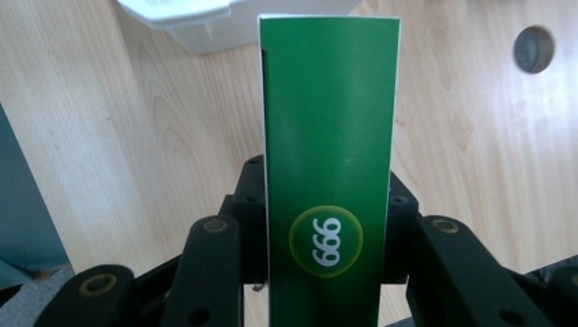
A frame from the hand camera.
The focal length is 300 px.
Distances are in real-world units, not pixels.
**Question:** What is the distance between the point at (338, 158) and the point at (330, 240), measured point to point?
**Answer:** approx. 2.0 cm

**Question:** In this picture, how far from the camera is the point at (150, 221)?
**Answer:** approx. 28.2 cm

**Question:** what depth is the point at (64, 63) at
**Answer:** approx. 25.5 cm

**Question:** What's the range from the camera to the point at (421, 254)?
**Answer:** approx. 7.0 cm

**Question:** What depth would a depth sensor at the camera report for the point at (297, 239)?
**Answer:** approx. 7.1 cm

**Question:** Give me the depth of the point at (304, 138).
**Answer:** approx. 6.6 cm

**Question:** The point at (421, 254) and the point at (64, 63): distance?
**Answer:** approx. 31.1 cm

